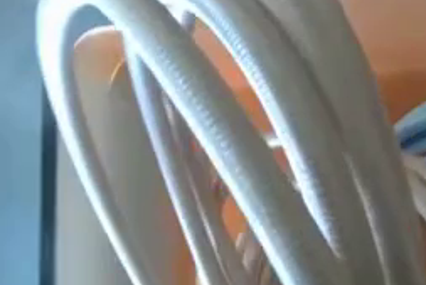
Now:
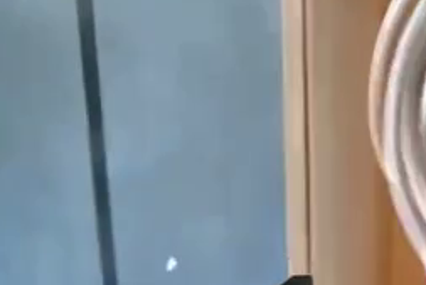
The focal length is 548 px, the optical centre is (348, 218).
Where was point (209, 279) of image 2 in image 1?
out of view
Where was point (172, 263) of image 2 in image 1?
out of view
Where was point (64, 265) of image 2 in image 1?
out of view
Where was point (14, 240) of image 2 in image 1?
out of view
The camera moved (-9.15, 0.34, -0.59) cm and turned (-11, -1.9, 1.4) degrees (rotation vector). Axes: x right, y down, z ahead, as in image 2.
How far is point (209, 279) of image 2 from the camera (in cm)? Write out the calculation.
Match in image 1: out of view, so can't triangulate
Estimated depth ≈ 159.7 cm
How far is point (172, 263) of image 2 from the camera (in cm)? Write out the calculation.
Match in image 1: out of view, so can't triangulate
Estimated depth ≈ 165.7 cm
